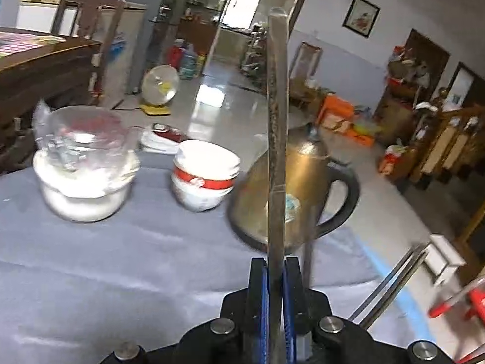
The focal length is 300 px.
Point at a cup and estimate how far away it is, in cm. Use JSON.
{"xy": [205, 173], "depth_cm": 52.1}
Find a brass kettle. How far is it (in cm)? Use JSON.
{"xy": [312, 171], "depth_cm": 50.1}
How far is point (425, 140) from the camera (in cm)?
297.7
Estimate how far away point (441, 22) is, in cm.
412.4
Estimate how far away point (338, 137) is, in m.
4.087
